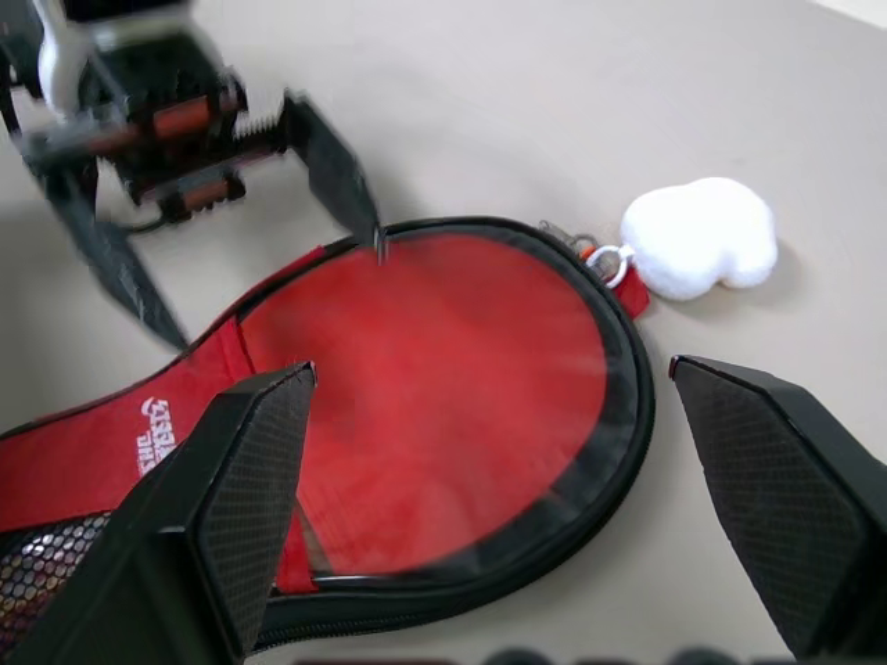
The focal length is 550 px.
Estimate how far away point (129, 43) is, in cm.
17.9
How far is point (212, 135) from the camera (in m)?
0.20
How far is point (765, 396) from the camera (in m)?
0.07
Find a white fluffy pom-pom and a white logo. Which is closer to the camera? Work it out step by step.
White fluffy pom-pom: pixel (700, 234), depth ≈ 24.3 cm
White logo: pixel (155, 444), depth ≈ 20.2 cm
Compare the depths: 20.2 < 24.3
Closer to the camera: white logo
